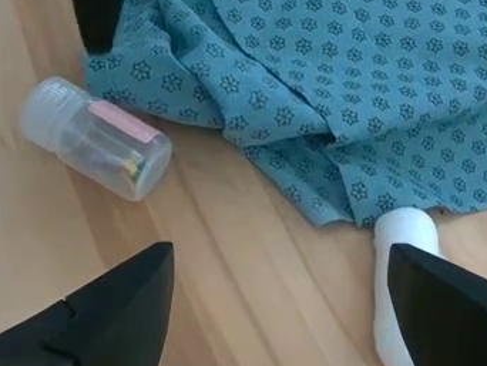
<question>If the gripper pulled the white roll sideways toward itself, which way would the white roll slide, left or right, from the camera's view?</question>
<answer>left</answer>
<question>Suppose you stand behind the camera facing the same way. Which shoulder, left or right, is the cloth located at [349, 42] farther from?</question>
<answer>left</answer>
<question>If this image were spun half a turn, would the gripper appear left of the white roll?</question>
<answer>no</answer>
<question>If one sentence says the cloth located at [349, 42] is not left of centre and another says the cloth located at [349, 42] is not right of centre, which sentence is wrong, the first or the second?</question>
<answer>the second</answer>
